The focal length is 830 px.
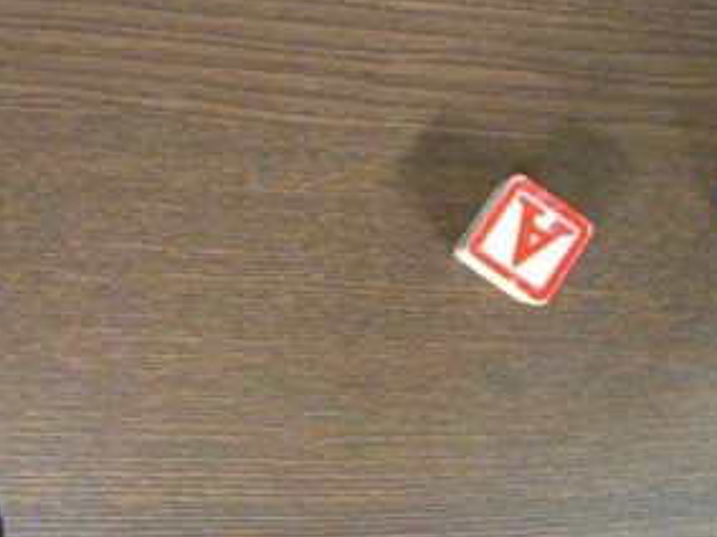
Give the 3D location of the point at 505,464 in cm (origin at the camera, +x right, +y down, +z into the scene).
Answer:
(5.0, 6.6, 27.9)

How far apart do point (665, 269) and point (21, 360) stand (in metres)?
0.219

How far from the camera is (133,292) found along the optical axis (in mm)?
280

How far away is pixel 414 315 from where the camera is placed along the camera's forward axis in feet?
0.918

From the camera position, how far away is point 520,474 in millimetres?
279

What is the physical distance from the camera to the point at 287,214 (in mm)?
280

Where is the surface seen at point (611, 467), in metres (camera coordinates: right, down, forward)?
(0.086, 0.067, 0.279)

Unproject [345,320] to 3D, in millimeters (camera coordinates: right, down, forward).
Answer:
(-4, 17, 280)

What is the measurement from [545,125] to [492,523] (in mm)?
136

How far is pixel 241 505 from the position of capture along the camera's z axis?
0.915 ft

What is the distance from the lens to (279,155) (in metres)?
0.281

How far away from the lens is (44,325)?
28.0cm

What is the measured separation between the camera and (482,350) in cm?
28.0

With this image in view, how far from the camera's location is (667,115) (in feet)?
0.921

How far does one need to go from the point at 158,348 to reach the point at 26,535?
0.238 ft

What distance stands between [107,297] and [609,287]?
169 mm

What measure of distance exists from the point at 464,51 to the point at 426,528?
162mm

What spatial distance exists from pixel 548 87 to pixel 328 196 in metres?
0.086
